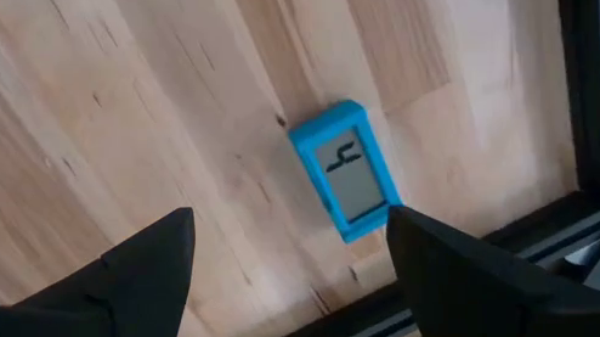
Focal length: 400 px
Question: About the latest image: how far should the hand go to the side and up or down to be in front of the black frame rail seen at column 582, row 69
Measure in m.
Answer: 0.146 m right; 0.027 m up

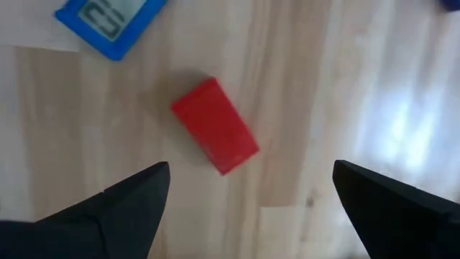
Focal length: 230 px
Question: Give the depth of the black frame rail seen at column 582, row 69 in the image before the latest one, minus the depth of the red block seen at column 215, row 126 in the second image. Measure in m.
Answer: 0.038 m

